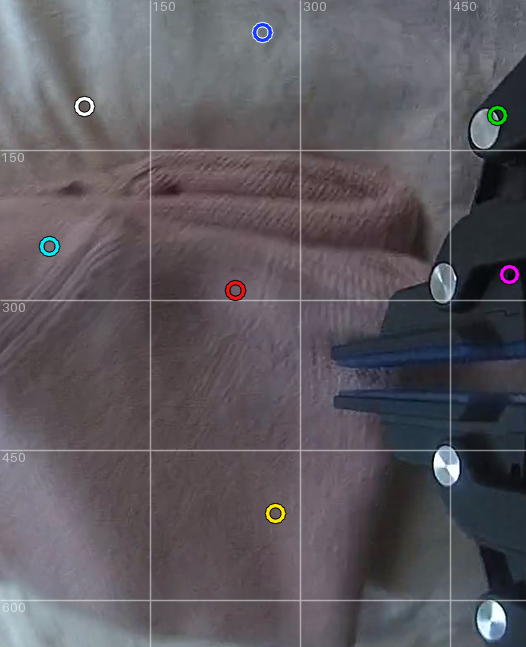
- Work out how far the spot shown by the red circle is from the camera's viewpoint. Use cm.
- Somewhere near 13.3 cm.
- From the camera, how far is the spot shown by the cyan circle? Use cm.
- It's about 13.1 cm away.
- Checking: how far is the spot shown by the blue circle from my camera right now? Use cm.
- 12.3 cm.
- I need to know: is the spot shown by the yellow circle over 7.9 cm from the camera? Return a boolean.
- true
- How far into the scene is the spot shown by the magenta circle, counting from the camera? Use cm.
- It's roughly 7.3 cm from the lens.
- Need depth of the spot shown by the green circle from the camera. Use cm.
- Maybe 7.0 cm.
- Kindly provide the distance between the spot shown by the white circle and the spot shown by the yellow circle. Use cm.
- Approximately 14.9 cm.
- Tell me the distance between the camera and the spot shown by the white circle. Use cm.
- Close to 14.3 cm.
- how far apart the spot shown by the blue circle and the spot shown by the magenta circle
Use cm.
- Somewhere around 9.7 cm.
